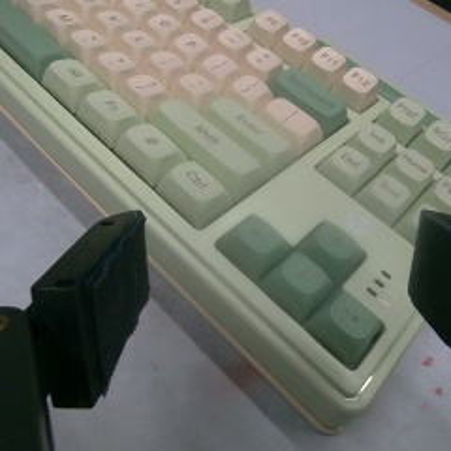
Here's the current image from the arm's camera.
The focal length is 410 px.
Which is horizontally closer to the image's right edge, the Ctrl key at (190, 190) or the green space bar at (2, 21)?
The Ctrl key.
Laying a cloth over one half of the frame, left or right, which half leaves the green space bar at (2, 21) uncovered?
Right.
